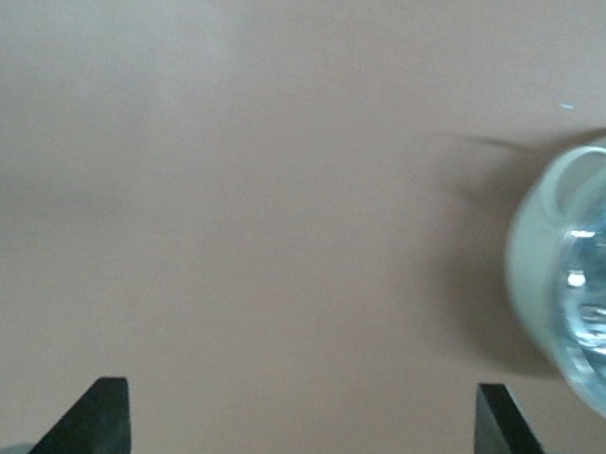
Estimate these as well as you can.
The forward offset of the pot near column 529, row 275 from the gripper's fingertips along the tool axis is 13.6 in.
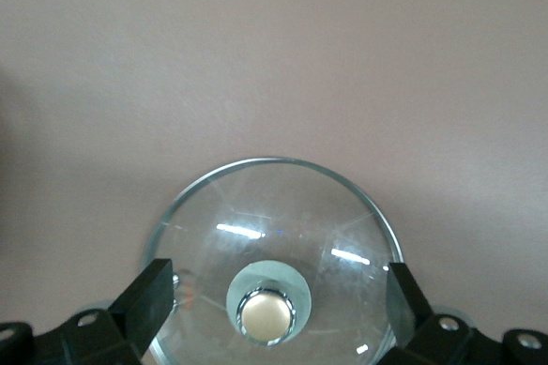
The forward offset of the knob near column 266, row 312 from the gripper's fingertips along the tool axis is 4.1 in.
